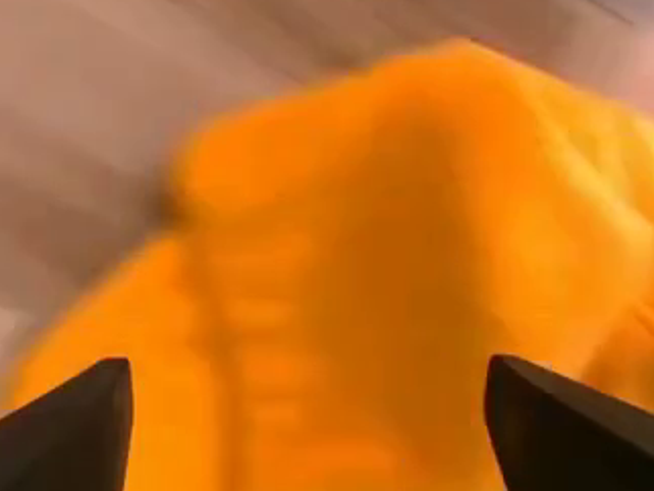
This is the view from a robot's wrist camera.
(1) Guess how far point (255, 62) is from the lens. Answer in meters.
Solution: 0.196 meters.
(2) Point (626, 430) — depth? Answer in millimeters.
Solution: 81 millimeters.
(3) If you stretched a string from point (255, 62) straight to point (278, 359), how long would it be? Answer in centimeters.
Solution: 8.7 centimeters.
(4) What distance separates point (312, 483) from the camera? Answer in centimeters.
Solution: 18.3 centimeters.
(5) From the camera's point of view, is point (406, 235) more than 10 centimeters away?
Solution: Yes.
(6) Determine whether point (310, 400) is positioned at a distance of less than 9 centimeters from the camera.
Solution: No.
